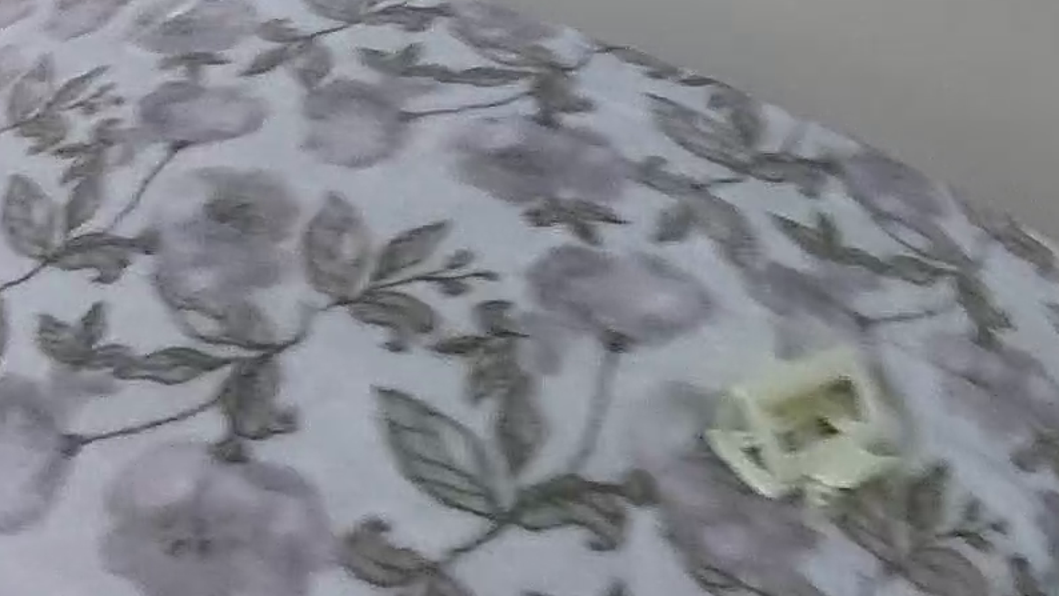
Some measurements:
Would turning the camera right swing it toward or away from the cream clip? Answer in JSON. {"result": "toward"}
Measuring x from the photo's centre, increasing to the right, is the cream clip's horizontal error negative or positive? Answer in JSON. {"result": "positive"}
